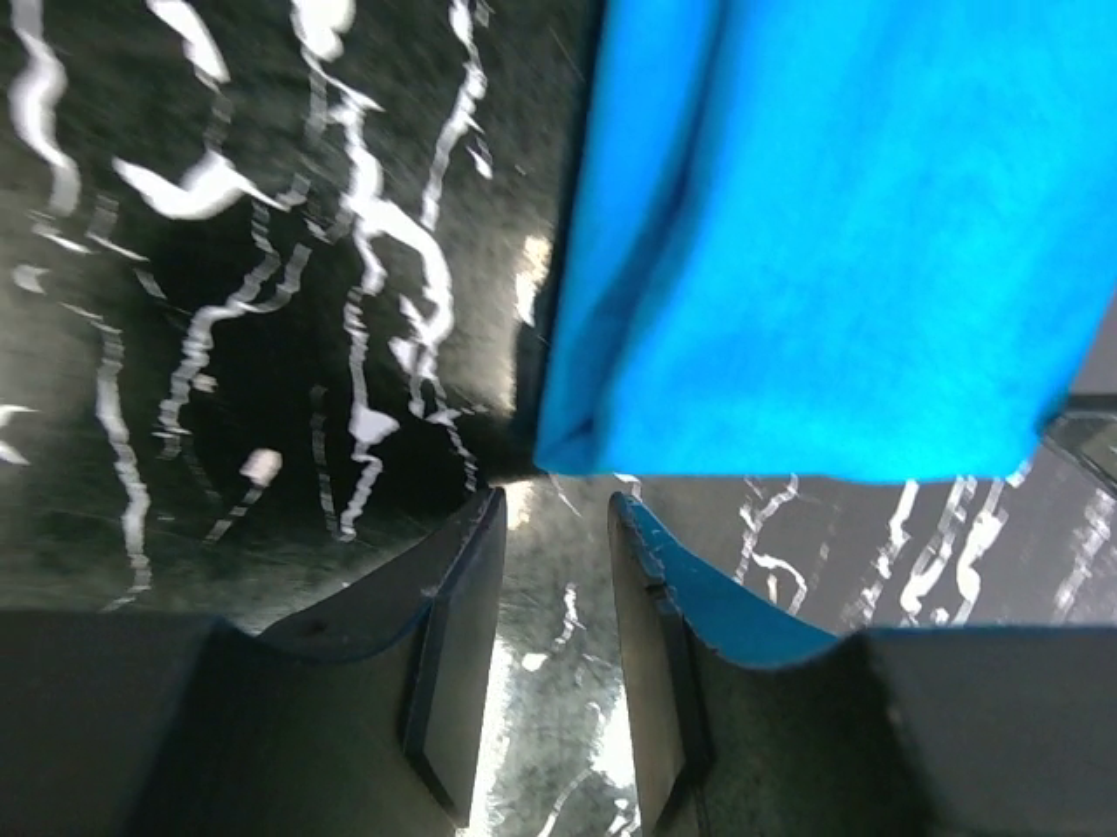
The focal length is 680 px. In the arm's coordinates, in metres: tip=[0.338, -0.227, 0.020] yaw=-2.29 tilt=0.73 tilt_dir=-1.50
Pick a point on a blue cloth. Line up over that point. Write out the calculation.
Blue cloth: pixel (843, 244)
Going straight down, the gripper lands at: (529, 495)
Gap right in the image ≈ 0.072 m
Gap up in the image ≈ 0.055 m
Image right, in the arm's axes = (cos(yaw), sin(yaw)) = (cos(-2.29), sin(-2.29)) = (-0.659, -0.752)
Image up, in the arm's axes = (-sin(yaw), cos(yaw)) = (0.752, -0.659)
Move = gap right × image right + gap up × image up = 0.072 × (-0.659, -0.752) + 0.055 × (0.752, -0.659) = (-0.006, -0.090) m
Target = tip + move = (0.338, -0.227) + (-0.006, -0.090) = (0.332, -0.317) m
Distance to move = √((-0.006)² + (-0.090)²) = 0.090 m
Lined up before the move (within 0.02 m)? 0.090 ≥ 0.02, so no
